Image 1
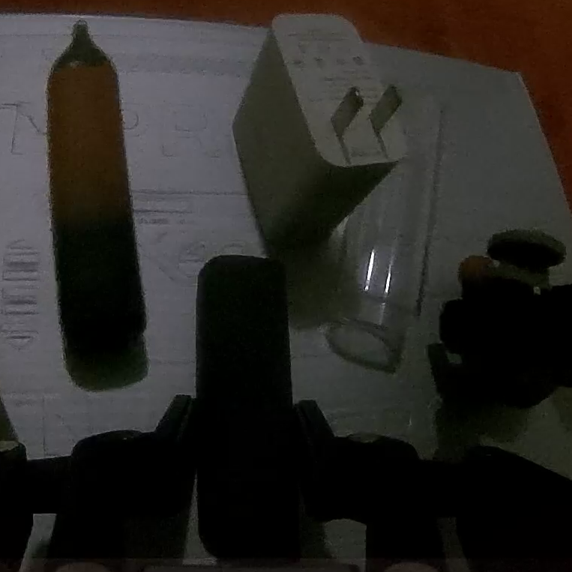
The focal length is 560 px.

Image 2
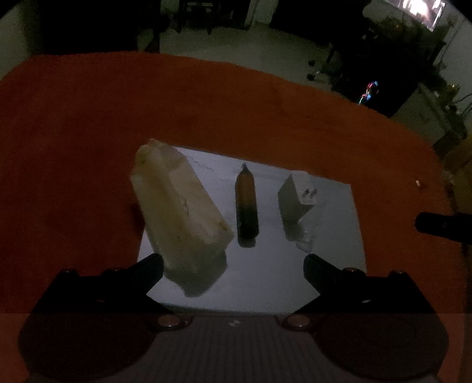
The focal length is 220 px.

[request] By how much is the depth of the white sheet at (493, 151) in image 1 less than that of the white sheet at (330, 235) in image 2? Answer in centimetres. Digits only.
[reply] 8.9
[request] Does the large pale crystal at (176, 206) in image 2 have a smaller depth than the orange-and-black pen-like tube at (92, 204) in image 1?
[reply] nope
